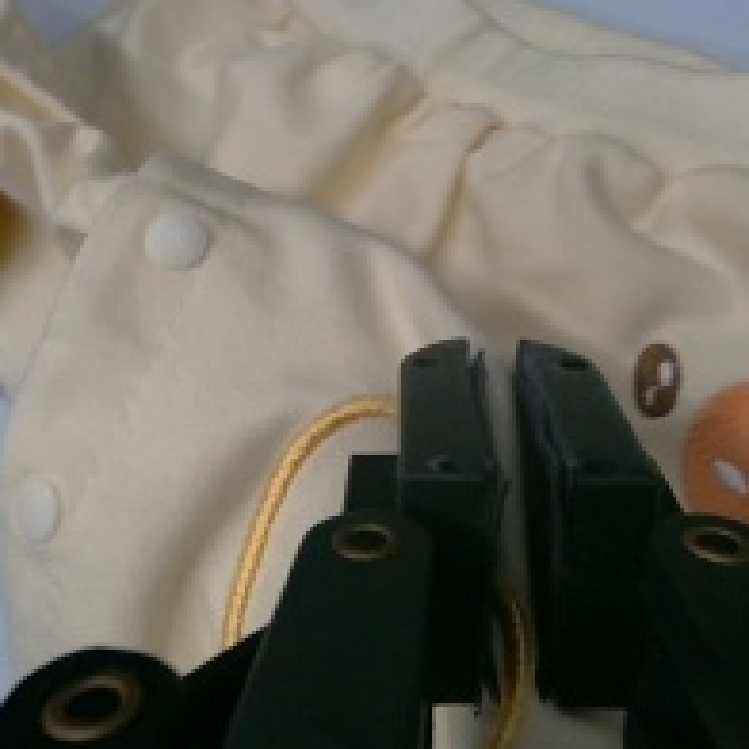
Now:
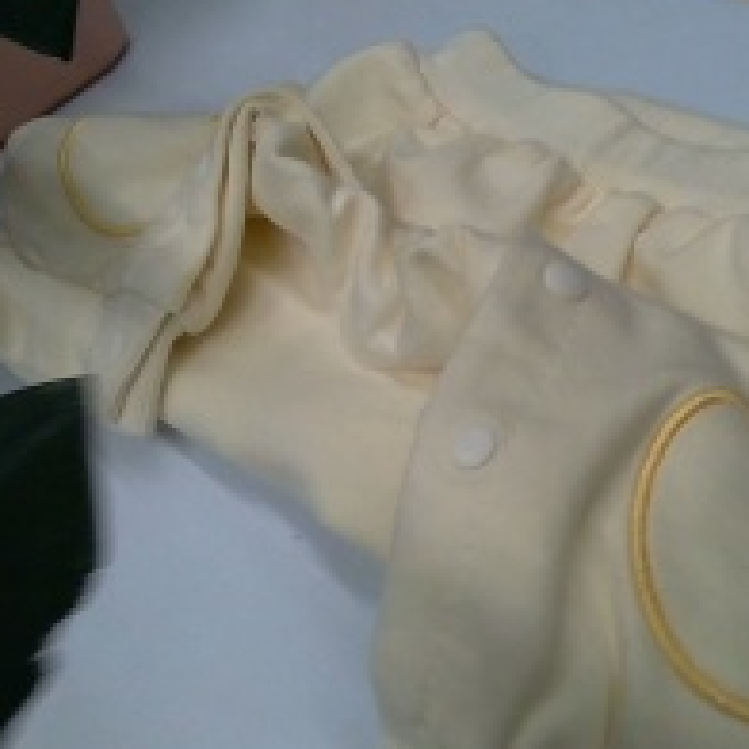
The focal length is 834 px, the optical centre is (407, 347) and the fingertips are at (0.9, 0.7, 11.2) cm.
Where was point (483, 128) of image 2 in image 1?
[330, 29]
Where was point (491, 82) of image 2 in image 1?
out of view
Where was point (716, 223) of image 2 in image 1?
[549, 142]
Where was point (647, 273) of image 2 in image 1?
[473, 197]
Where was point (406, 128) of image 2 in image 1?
[249, 28]
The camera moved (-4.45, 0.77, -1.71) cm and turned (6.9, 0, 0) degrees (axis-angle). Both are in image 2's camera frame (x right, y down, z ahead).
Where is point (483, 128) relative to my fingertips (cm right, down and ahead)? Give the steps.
In image 1: (330, 29)
Lens distortion: small
With the camera's turn undone = (330, 29) rotated by (-6.9, 0, 0) degrees = (333, 139)
Parallax in x = 333 - 483 = -150 px
Pixels from centre = 333 - 407 = -74 px
Depth = (focal length * move right - pixels from centre * move ahead) / parallax = (834 * (-4.45) - (-74) * (-1.71)) / (-150) = (-3711.3 - 126.54) / (-150) = -3837.84 / (-150) = 25.6 cm
Right of the camera = (x - centre x) * depth / focal length = (483 - 407) * 25.6 / 834 = 2.3 cm
Down from the camera = (y - centre y) * depth / focal length = (128 - 347) * 25.6 / 834 = -6.7 cm
From the fingertips = (right, down, depth) - fingertips = (2.3, -6.7, 25.6) - (0.9, 0.7, 11.2) = (1.4, -7.4, 14.4) cm
Between the fingers? no
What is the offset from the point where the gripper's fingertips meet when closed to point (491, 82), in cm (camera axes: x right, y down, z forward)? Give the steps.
In image 1: out of view, so can't triangulate
Depth by eye ~ 26.6 cm
Right of the camera = (x - centre x) * depth / focal length = (491 - 407) * 26.6 / 834 = 2.7 cm
Down from the camera = (y - centre y) * depth / focal length = (82 - 347) * 26.6 / 834 = -8.5 cm
From the fingertips = (right, down, depth) - fingertips = (2.7, -8.5, 26.6) - (0.9, 0.7, 11.2) = (1.8, -9.2, 15.4) cm
Between the fingers? no
